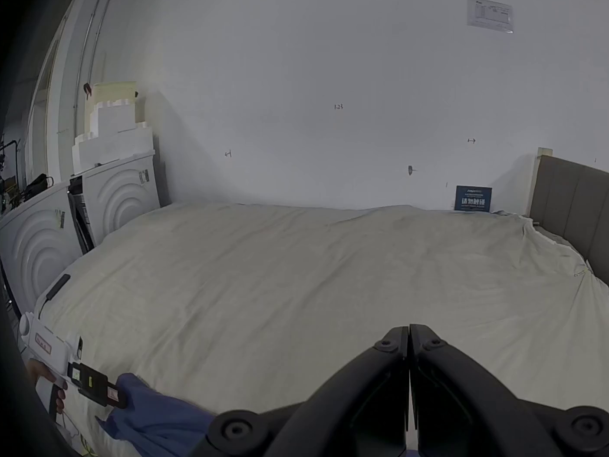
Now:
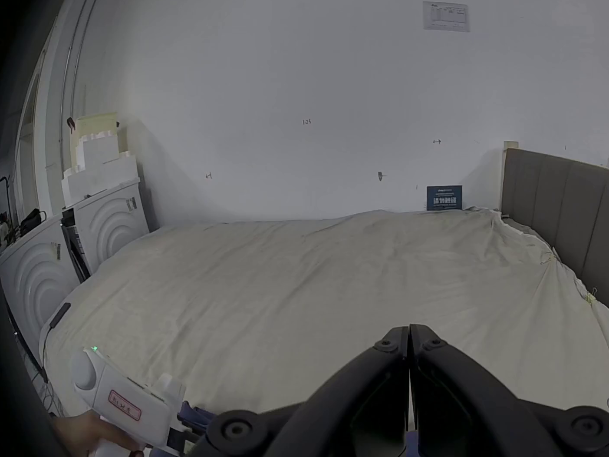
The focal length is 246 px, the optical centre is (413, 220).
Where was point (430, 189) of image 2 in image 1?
[459, 189]
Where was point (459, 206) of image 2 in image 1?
[486, 208]
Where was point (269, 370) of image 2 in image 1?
[294, 374]
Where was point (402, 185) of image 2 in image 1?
[431, 182]
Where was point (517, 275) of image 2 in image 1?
[554, 285]
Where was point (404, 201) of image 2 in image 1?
[431, 198]
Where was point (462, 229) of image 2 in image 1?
[494, 233]
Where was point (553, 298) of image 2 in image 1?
[590, 311]
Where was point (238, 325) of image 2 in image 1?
[256, 318]
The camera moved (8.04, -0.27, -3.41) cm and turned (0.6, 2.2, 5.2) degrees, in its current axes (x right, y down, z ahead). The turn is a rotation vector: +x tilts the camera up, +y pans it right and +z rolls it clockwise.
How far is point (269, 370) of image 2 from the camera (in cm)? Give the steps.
In image 1: (294, 374)
Lens distortion: too large to triangulate
Estimated depth ≈ 34.5 cm
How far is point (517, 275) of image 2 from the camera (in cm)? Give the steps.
In image 1: (554, 285)
Lens distortion: too large to triangulate
Estimated depth ≈ 59.7 cm
